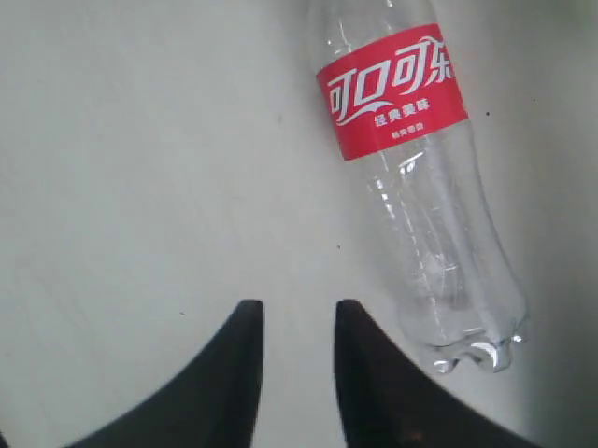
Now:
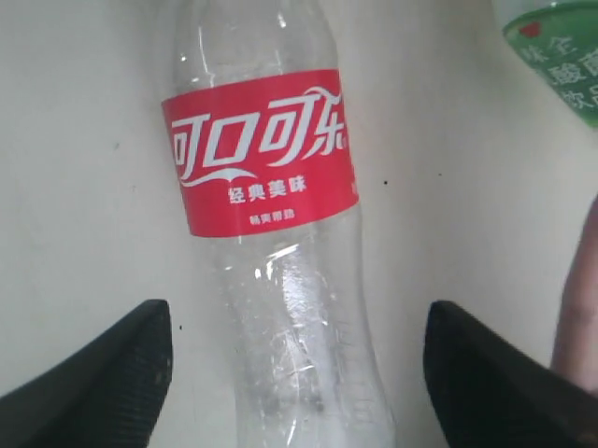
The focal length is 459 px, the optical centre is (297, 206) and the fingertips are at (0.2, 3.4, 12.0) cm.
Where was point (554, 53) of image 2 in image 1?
out of view
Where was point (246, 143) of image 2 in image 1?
[383, 82]
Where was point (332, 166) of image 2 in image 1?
[445, 90]
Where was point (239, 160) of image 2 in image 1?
[380, 95]
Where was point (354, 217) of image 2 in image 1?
[467, 130]
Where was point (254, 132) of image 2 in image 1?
[388, 73]
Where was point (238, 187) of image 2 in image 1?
[381, 114]
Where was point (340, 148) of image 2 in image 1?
[449, 78]
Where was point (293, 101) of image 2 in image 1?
[412, 47]
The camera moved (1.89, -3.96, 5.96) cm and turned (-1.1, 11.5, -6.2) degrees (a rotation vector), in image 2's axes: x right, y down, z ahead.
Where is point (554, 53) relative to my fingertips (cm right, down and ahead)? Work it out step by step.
Match in image 1: out of view, so can't triangulate
Estimated depth ≈ 16.5 cm
Right of the camera ≈ 9.1 cm
Down from the camera ≈ -5.4 cm
From the fingertips = (right, down, depth) − fingertips = (9.1, -5.4, 16.5) − (0.2, 3.4, 12.0) = (8.9, -8.8, 4.5) cm
If I closed now, would that point be between the fingertips? no
